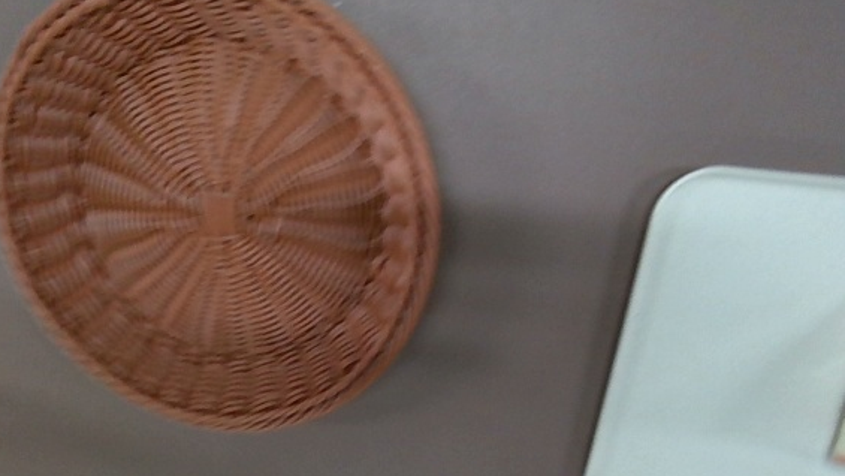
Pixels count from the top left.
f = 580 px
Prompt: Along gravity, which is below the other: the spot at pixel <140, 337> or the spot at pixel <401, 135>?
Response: It's the spot at pixel <140, 337>.

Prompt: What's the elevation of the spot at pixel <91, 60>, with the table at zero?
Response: It's 3.1 cm up.

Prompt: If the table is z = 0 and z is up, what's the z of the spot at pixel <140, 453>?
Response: It's 0.0 cm up.

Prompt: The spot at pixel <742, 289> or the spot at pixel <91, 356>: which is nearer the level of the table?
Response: It's the spot at pixel <742, 289>.

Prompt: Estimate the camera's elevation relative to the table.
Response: It's 39.6 cm up.

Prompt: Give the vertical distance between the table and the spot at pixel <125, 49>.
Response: Its height is 2.4 cm.

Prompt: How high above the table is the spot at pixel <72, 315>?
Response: It's 4.1 cm up.

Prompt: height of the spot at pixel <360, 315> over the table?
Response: Its height is 2.7 cm.

